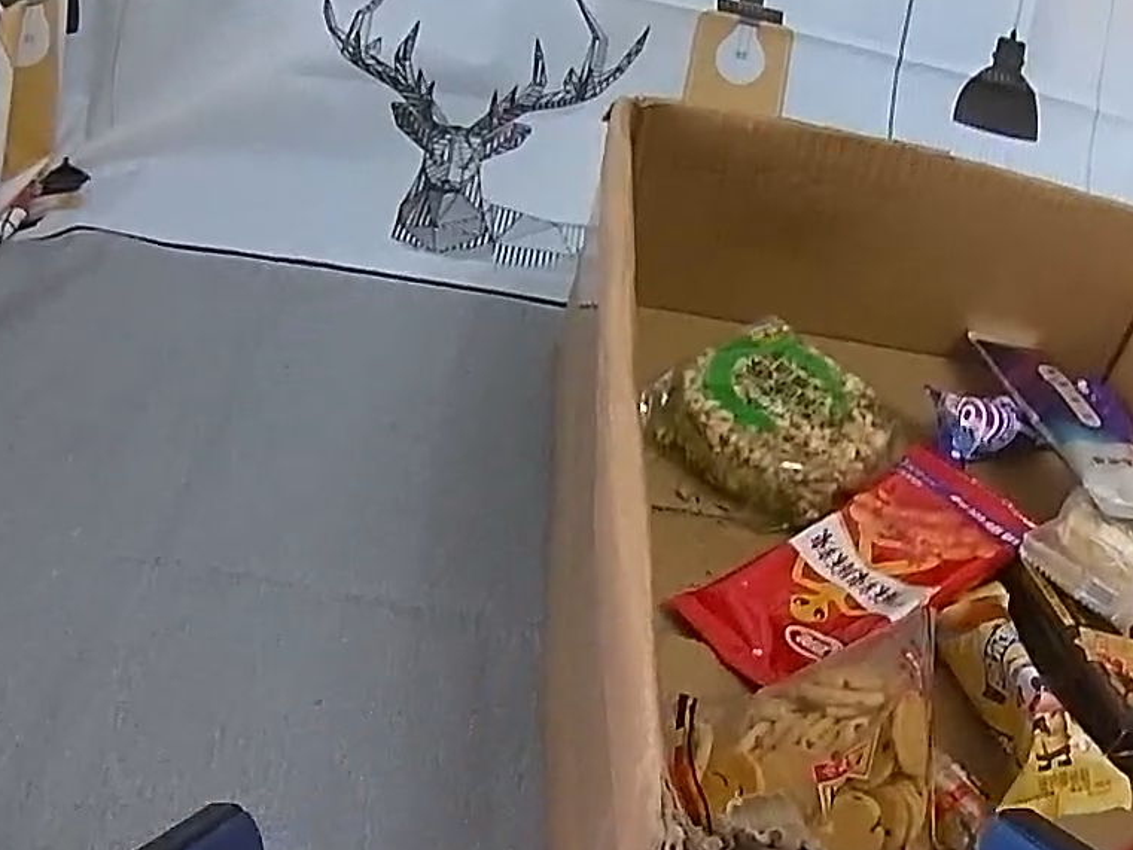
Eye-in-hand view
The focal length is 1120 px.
(1) Find the depth of the cookie bag at [761, 413].
Solution: Roughly 0.418 m.
(2) Can the hand, opened 0.043 m, get around the cookie bag at [761, 413]?
Solution: No.
